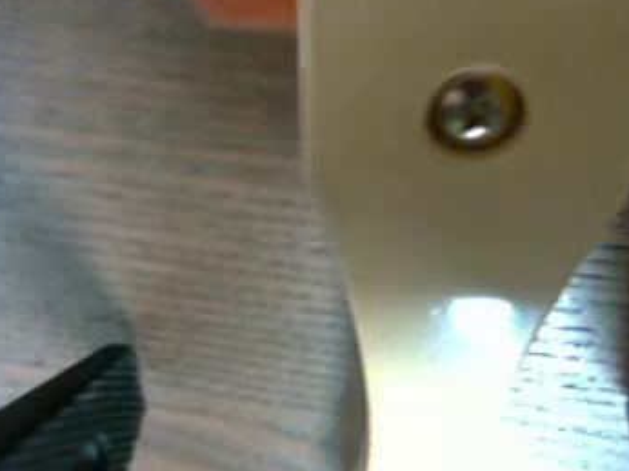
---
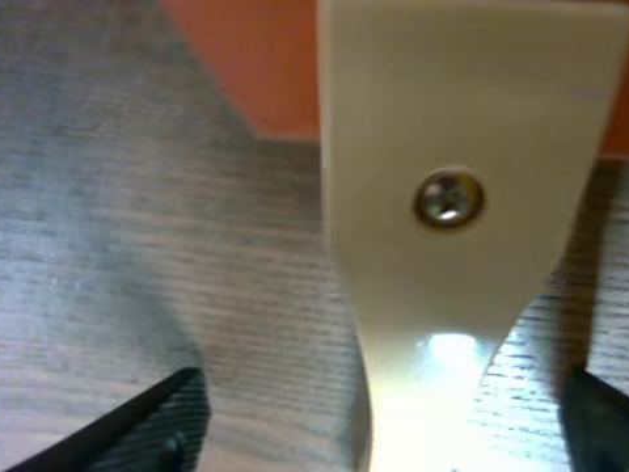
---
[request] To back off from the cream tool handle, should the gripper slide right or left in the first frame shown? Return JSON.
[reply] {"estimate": "left"}
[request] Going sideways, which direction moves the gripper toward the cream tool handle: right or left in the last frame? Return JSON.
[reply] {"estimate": "right"}
